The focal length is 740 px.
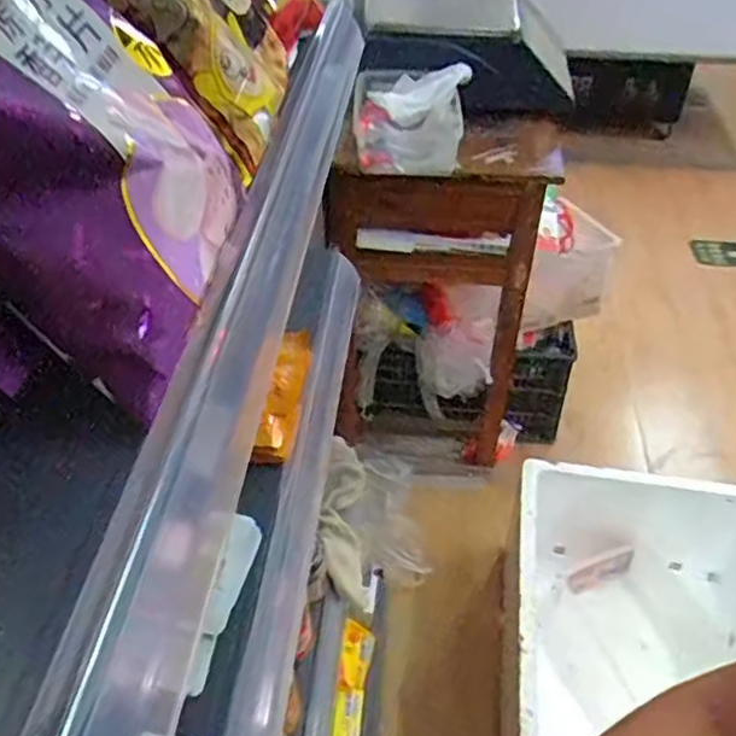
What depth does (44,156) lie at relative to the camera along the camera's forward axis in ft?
0.832

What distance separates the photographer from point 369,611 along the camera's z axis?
1230mm

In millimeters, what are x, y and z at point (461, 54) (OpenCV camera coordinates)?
(151, -506, 1185)

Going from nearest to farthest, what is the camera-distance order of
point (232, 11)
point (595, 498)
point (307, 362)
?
point (232, 11)
point (307, 362)
point (595, 498)

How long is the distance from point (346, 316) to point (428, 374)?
780mm

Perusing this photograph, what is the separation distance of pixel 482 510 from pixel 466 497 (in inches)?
2.11

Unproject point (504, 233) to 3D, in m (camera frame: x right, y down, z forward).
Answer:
(0.245, -0.241, 1.314)

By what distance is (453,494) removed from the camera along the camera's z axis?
5.687 feet

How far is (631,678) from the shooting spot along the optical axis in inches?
54.89

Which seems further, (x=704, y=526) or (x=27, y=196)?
(x=704, y=526)

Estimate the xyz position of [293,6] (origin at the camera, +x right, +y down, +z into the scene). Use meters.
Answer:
(-0.054, -0.264, 0.534)

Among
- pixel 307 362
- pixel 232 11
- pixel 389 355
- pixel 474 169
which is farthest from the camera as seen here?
pixel 389 355

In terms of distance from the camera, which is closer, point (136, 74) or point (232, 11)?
point (136, 74)

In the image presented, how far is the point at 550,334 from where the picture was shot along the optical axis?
67.11 inches

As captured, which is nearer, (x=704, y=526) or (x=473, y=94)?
(x=473, y=94)

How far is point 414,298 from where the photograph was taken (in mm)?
1508

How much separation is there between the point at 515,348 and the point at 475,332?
0.163 metres

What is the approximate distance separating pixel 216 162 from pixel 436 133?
2.957ft

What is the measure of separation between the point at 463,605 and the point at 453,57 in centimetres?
103.6

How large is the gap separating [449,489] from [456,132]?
867mm

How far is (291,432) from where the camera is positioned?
0.660 meters

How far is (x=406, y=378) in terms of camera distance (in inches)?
64.14

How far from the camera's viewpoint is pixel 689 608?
1457 mm
